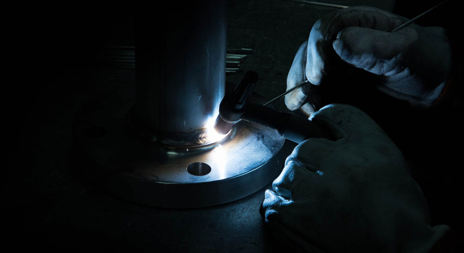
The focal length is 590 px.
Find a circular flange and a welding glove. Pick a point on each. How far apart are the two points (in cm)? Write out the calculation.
Circular flange: at (174, 165), depth ≈ 50.2 cm
Welding glove: at (374, 54), depth ≈ 51.1 cm
Difference in the image plane ≈ 19.6 cm
Depth difference = 51.1 − 50.2 = 0.9 cm
Straight-line distance = √(difference in the image plane² + depth difference²) = √(19.6² + 0.9²) = 19.6 cm
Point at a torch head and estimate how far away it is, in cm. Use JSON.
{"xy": [235, 103], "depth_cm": 48.0}
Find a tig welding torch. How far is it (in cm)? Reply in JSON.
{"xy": [263, 114], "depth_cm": 49.4}
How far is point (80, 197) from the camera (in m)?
0.497
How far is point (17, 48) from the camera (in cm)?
70.8
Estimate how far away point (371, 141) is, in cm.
48.2
